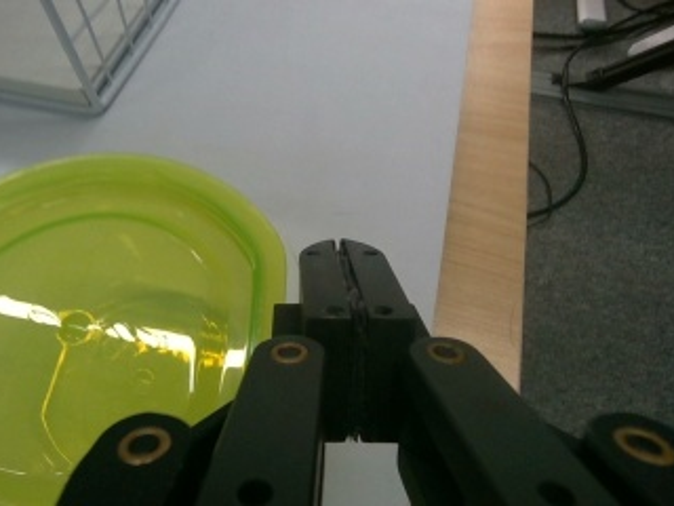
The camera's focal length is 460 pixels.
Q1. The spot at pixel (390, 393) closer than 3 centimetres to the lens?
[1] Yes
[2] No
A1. [2] No

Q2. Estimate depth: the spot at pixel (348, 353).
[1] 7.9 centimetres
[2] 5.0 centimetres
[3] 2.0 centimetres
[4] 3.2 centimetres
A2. [1] 7.9 centimetres

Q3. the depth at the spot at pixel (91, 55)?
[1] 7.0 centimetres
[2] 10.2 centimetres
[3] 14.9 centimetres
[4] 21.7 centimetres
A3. [4] 21.7 centimetres

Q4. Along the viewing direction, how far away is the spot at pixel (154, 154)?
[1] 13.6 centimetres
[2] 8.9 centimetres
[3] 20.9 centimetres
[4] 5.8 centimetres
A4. [3] 20.9 centimetres

